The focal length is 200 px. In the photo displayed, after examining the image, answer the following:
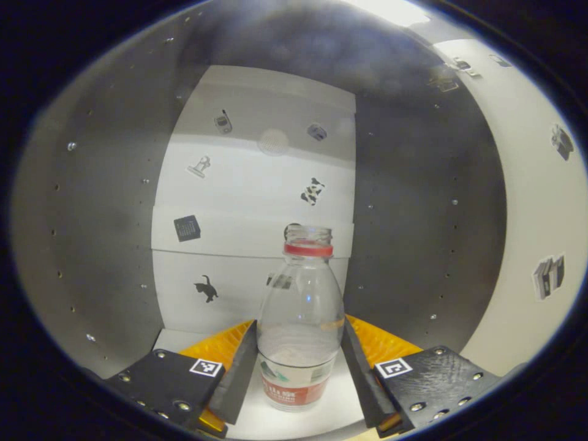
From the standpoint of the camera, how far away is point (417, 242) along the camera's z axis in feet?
0.75

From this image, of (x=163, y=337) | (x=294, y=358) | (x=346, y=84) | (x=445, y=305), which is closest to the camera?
(x=294, y=358)

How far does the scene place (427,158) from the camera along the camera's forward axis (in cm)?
21.7

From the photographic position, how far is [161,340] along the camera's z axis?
21.1 cm

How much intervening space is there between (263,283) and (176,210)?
8.00 inches

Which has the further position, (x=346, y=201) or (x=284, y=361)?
(x=346, y=201)

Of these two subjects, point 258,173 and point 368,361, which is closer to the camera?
point 368,361

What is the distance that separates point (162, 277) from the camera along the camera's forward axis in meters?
0.26

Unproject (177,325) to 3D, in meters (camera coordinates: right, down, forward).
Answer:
(-0.218, 0.218, 0.263)

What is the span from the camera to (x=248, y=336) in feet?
0.36

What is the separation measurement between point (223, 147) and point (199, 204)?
0.389ft

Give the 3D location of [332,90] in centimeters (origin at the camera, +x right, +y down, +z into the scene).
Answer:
(9.2, -36.9, 38.0)

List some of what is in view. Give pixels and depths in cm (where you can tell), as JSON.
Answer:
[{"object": "cabinet shelf", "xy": [276, 422]}, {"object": "bottle", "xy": [299, 324], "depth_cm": 10.3}]

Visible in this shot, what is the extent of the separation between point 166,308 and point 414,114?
0.56 m

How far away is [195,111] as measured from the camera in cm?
28.0

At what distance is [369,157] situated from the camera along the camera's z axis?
34.9 centimetres

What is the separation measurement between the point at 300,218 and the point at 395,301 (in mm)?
226

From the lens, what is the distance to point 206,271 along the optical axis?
0.949 ft
